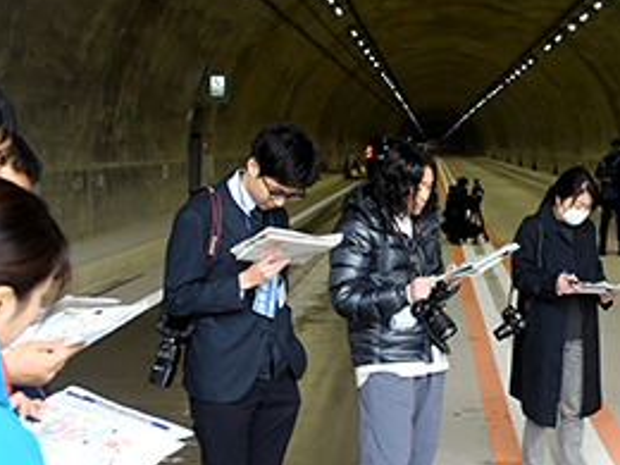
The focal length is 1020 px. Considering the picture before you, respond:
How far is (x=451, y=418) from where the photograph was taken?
277 inches

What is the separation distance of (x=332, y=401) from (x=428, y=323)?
143 inches

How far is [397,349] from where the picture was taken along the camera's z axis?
14.1 feet

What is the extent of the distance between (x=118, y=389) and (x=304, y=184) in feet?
15.5

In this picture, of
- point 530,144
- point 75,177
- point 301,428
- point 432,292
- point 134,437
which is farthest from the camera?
point 530,144

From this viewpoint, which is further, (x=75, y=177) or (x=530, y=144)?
(x=530, y=144)

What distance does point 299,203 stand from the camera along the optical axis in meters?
27.3

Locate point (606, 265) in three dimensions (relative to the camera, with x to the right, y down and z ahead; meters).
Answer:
(4.49, 0.51, 15.02)

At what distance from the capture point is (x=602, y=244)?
53.6 ft

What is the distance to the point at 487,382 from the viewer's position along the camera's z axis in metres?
8.04

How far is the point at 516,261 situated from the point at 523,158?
5651 centimetres

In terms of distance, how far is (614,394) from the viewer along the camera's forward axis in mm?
7570

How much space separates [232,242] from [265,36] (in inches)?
857

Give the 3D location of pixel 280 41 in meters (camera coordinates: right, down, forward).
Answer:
(-0.73, -4.99, 27.12)

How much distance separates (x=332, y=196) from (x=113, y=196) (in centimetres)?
1379

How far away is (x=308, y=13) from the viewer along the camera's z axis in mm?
26029

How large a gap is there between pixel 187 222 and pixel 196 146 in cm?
2083

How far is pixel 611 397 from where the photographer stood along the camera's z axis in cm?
750

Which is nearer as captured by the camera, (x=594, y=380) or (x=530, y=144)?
(x=594, y=380)

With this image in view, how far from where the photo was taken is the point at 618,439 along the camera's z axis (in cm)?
642

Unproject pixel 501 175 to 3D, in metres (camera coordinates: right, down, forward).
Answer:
(9.74, -2.91, 51.14)

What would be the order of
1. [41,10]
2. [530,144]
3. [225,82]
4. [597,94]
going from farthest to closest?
1. [530,144]
2. [597,94]
3. [225,82]
4. [41,10]

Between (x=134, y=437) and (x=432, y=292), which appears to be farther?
(x=432, y=292)
